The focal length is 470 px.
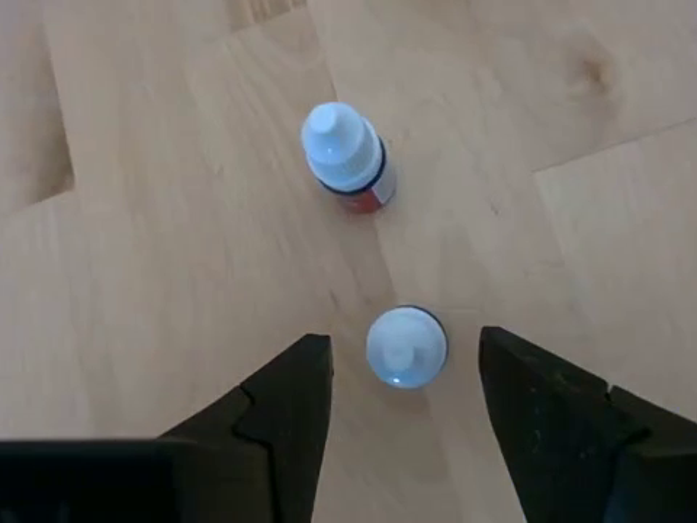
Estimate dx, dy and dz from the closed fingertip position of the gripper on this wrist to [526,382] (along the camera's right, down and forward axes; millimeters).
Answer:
(17, 2, -27)

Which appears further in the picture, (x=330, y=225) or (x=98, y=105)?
(x=98, y=105)

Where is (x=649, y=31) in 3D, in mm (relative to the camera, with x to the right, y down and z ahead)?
(84, -64, 129)

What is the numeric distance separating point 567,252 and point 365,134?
6.6 centimetres

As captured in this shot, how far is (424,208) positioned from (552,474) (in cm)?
8.1

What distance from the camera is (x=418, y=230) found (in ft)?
0.45

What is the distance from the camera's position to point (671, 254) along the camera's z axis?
122mm

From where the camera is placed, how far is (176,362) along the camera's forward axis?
0.492ft

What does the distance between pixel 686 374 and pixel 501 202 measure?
65 mm

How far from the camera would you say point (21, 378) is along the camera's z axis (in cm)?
16.2

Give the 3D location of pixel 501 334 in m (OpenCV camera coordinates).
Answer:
(0.033, 0.016, 0.101)

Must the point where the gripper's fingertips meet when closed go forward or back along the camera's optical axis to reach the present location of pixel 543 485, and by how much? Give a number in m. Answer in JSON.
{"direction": "back", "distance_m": 0.032}

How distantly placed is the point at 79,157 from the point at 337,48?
0.315 ft

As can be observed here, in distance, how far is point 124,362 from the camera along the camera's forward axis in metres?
0.15

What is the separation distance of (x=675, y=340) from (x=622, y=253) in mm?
26

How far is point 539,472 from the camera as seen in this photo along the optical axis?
0.08 meters

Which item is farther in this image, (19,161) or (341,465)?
(19,161)

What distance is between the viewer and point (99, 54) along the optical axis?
0.17 meters

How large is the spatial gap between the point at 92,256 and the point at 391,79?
0.11 metres

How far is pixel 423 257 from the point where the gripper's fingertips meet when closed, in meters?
0.04

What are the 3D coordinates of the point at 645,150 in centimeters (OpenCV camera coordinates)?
(8.1, -3.0, 12.6)

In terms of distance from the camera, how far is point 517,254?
0.429ft

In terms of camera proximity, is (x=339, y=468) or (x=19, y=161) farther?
(x=19, y=161)

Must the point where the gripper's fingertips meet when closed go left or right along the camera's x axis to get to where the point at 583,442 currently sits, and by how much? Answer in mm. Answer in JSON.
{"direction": "right", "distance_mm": 19}

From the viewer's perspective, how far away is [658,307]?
0.12 m
